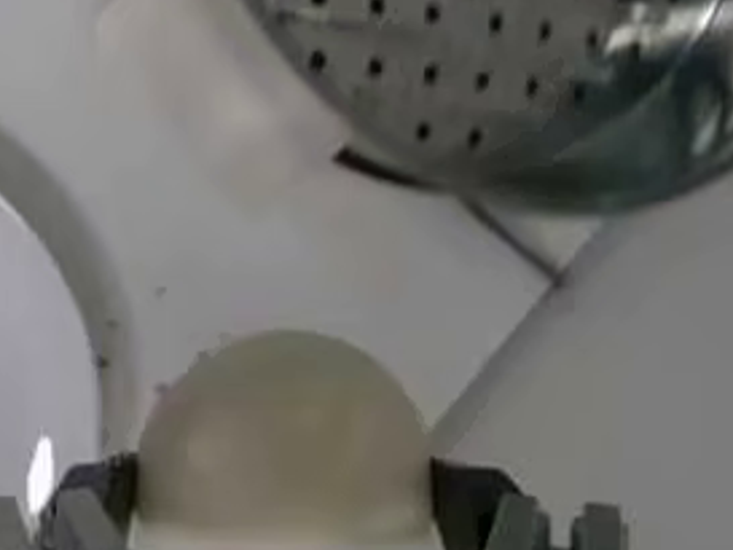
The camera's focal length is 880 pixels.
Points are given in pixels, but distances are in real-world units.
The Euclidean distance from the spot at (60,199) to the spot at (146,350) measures ten centimetres.
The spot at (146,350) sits forty-nine centimetres from the camera.
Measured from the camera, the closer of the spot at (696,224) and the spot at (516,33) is the spot at (516,33).
